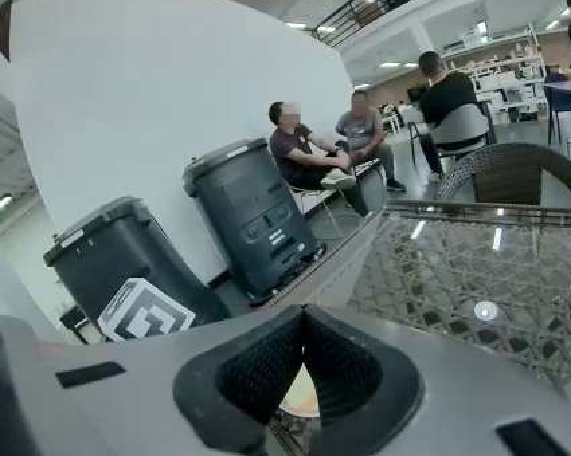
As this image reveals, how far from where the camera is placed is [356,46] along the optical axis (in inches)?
134.01

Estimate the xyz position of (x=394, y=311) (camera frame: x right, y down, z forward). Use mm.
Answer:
(171, 139, 291)

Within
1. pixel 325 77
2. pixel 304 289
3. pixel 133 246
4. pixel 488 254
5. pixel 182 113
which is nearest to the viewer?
pixel 488 254

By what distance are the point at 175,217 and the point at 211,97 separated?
112.0 centimetres

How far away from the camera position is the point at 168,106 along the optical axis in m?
1.402

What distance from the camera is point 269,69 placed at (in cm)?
184.4

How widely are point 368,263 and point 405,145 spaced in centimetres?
450.3

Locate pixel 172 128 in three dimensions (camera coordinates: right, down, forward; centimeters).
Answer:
(-95.0, -80.3, 145.4)

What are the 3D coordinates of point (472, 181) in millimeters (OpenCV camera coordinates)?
(702, -160, 571)

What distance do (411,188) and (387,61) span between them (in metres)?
5.634

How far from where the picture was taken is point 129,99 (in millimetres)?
1229

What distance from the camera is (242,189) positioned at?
3.782 feet

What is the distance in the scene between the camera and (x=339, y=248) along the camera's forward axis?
47.8cm

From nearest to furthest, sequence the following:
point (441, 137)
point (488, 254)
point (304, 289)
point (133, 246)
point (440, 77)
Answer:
1. point (488, 254)
2. point (304, 289)
3. point (133, 246)
4. point (440, 77)
5. point (441, 137)

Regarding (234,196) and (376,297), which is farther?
(234,196)

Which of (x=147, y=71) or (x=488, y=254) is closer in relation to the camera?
(x=488, y=254)

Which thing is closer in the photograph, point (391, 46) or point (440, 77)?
point (440, 77)

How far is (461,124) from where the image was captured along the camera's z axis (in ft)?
3.330

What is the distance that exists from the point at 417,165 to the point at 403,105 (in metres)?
6.983

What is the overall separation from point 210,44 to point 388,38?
3.882m

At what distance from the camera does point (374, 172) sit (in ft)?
9.758

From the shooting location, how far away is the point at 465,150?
1.185 meters

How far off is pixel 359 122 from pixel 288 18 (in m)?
6.095
